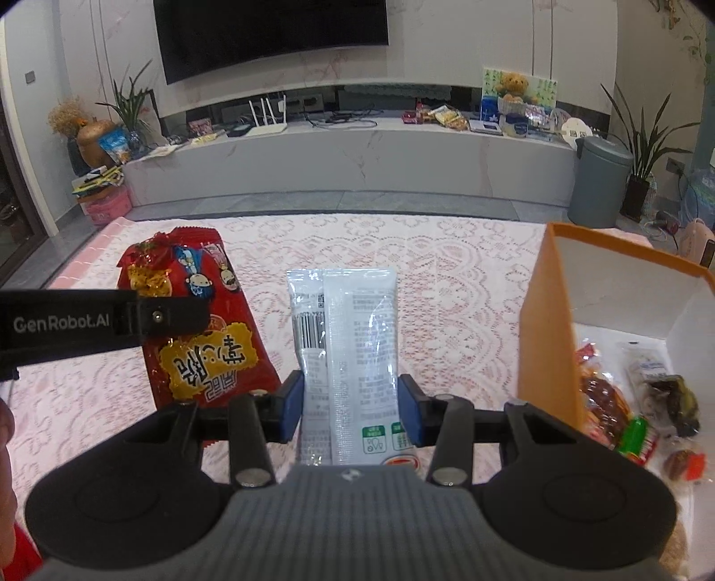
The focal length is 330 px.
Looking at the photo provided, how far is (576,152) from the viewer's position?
3.631 ft

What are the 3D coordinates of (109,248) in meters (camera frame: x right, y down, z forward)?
(-0.475, -0.105, 0.520)

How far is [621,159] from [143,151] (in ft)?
7.883

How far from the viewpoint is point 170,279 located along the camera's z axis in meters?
0.140

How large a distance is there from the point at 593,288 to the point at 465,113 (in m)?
1.490

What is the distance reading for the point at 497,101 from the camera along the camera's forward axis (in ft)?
4.108

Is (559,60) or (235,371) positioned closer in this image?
(235,371)

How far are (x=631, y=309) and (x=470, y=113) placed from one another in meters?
1.505

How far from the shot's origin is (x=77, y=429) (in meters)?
0.248

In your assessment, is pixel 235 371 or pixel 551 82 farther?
pixel 551 82

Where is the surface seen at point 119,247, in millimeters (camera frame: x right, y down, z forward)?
(-444, -104, 518)

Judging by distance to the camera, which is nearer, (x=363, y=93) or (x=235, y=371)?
(x=235, y=371)

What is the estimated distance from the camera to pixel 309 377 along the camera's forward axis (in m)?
0.139

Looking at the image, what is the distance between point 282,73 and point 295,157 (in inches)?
19.21

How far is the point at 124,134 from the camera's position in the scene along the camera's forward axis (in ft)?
4.897

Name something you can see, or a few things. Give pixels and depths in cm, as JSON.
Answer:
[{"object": "big dark television", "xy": [272, 33], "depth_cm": 112.7}, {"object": "long grey stone bench", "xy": [357, 156], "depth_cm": 137.6}, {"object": "teddy bear", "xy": [512, 87], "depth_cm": 116.8}, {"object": "white router", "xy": [267, 127], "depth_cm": 144.3}]

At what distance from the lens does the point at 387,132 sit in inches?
50.28

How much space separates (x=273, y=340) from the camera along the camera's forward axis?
329mm
